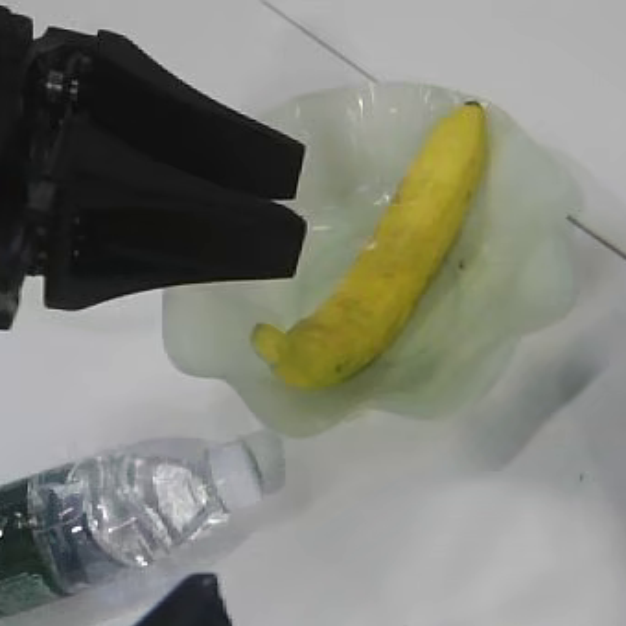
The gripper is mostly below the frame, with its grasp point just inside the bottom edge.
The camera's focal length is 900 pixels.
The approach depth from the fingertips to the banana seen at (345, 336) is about 32.7 centimetres.
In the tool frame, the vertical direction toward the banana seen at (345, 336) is down.
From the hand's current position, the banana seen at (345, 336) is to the left.
